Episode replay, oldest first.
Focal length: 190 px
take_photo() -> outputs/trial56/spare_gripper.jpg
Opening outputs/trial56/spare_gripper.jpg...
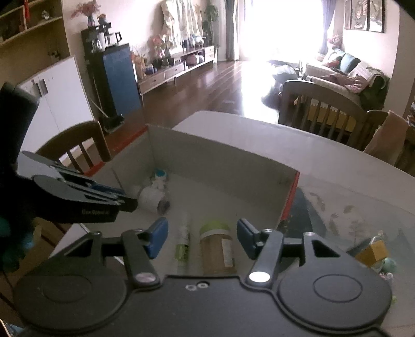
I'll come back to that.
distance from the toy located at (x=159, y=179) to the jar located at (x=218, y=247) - 7.4 in
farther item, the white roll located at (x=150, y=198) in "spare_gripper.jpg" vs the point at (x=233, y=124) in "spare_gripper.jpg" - the point at (x=233, y=124) in "spare_gripper.jpg"
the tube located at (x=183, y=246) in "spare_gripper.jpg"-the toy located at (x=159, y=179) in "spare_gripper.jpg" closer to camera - the tube
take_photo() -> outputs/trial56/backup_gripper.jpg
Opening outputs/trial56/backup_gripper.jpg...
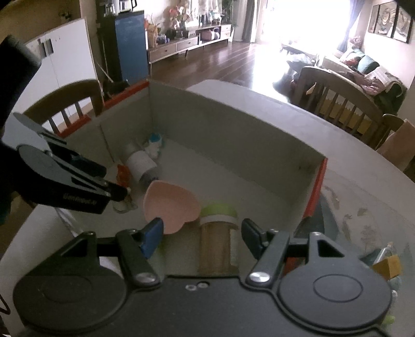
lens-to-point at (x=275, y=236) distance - 3.5 in
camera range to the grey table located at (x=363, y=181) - 11.7 in
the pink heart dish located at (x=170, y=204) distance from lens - 8.8 in
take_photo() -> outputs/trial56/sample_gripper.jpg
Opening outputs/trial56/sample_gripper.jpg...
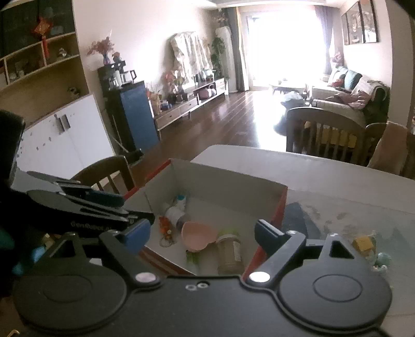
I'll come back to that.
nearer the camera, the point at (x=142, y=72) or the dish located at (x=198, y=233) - the dish located at (x=198, y=233)
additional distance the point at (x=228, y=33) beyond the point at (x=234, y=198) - 126.2 in
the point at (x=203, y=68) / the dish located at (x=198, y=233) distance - 156.5 in
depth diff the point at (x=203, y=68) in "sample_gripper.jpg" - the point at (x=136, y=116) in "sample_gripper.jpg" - 55.7 in
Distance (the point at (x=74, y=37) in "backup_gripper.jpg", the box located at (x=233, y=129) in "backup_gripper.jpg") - 71.2 in
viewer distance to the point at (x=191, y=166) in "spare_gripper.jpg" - 13.8 in
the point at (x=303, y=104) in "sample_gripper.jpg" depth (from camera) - 84.4 in
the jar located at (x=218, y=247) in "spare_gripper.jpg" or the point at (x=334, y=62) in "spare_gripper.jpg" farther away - the point at (x=334, y=62) in "spare_gripper.jpg"
